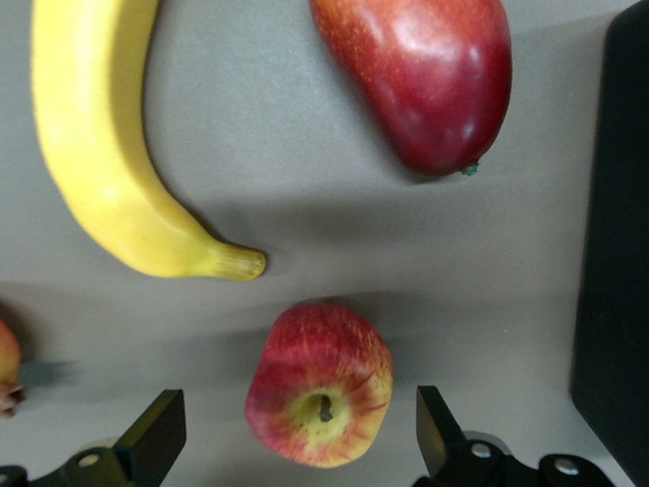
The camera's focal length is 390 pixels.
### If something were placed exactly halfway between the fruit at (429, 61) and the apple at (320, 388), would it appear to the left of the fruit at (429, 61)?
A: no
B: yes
B

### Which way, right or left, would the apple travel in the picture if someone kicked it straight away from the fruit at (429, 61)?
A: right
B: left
B

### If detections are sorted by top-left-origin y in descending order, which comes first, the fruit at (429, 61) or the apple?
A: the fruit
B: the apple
B

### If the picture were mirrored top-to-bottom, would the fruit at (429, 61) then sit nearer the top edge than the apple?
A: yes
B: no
B

